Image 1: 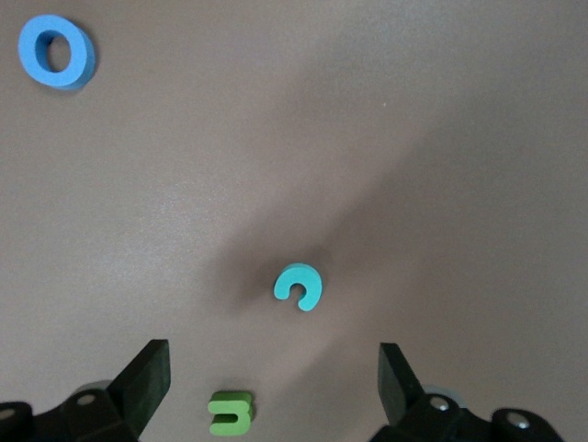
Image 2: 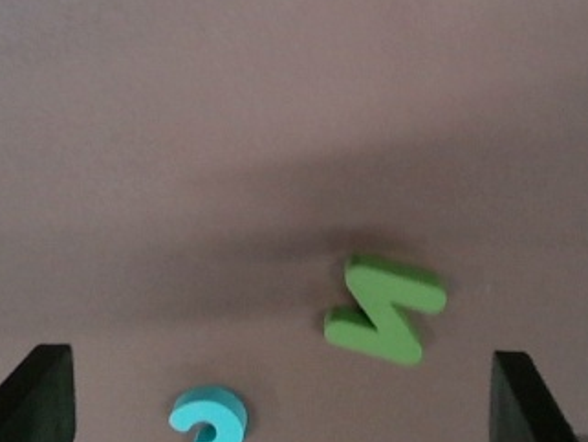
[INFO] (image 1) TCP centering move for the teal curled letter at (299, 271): Right 0.012 m / up 0.036 m
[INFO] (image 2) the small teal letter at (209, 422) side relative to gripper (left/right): Left
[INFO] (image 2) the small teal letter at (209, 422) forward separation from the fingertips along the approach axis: 0.064 m
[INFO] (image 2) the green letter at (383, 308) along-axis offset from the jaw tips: 0.052 m
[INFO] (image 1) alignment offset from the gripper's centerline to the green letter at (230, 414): Left 0.029 m / down 0.054 m
